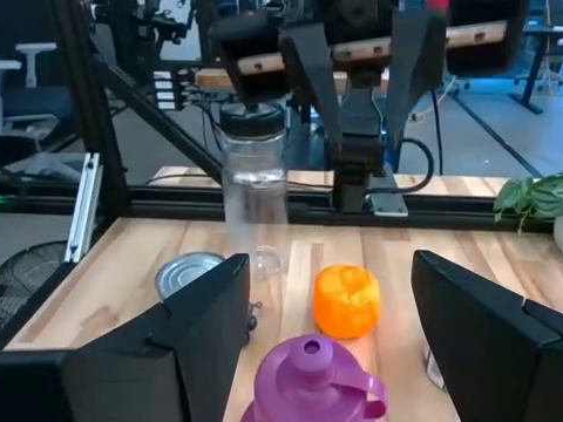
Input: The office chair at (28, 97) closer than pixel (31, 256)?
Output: No
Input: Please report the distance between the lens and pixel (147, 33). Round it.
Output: About 1.6 metres
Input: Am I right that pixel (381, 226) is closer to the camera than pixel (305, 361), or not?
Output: No
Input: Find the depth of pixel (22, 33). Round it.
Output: About 2.3 metres
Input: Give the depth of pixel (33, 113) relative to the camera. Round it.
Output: About 2.2 metres
